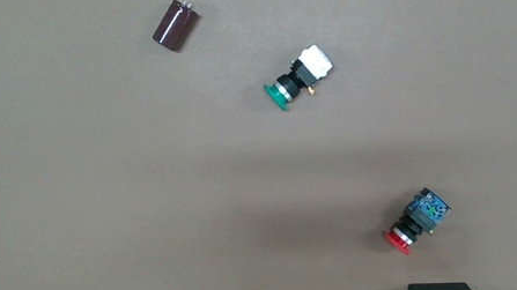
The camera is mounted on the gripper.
Is the red-capped button near column 418, row 220 found to the left or right of the green-capped button near column 297, row 79 in this wrist-cam image?
1) right 2) left
-> 1
In the photo, is the red-capped button near column 418, row 220 right or left of the dark cylinder?
1) left 2) right
-> 2
Is the dark cylinder narrow enough to fit between the fingers when they open to 60 mm?
1) Yes 2) No
-> 1
From the dark cylinder, which vertical direction in the image leads to the green-capped button near column 297, row 79? Pick up or down.
1) up 2) down
-> 2
